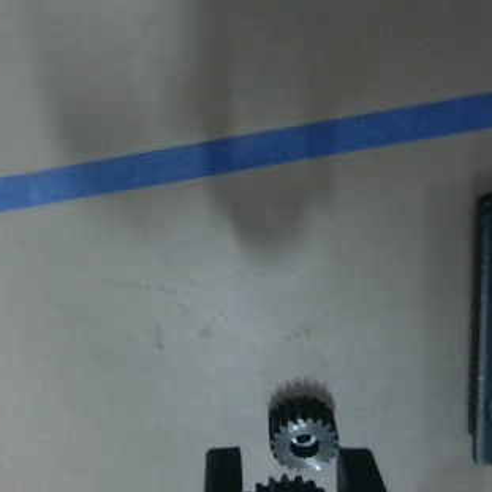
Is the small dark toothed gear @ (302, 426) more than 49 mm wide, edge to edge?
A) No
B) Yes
A
